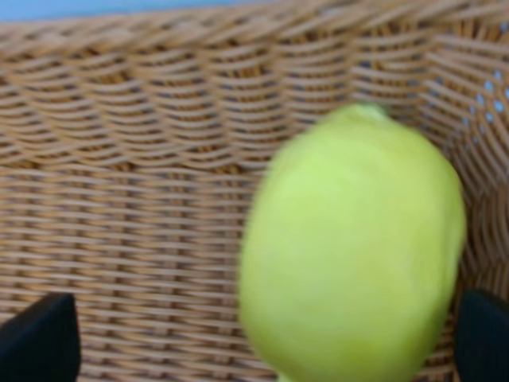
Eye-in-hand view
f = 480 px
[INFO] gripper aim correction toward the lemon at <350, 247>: 0.02 m right, 0.02 m up.
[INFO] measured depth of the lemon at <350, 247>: 0.12 m.
